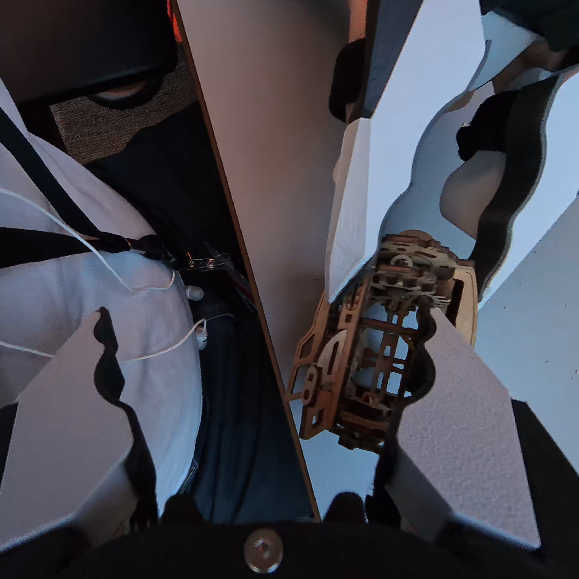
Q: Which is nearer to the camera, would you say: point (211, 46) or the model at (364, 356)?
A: The model at (364, 356).
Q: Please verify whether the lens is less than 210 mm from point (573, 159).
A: Yep.
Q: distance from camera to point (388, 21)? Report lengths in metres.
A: 0.104 m.
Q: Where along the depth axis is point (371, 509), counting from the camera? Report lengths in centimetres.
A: 17.8 cm.
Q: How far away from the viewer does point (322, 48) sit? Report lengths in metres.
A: 0.216 m.
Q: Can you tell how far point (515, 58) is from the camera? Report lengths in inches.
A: 5.9 in.
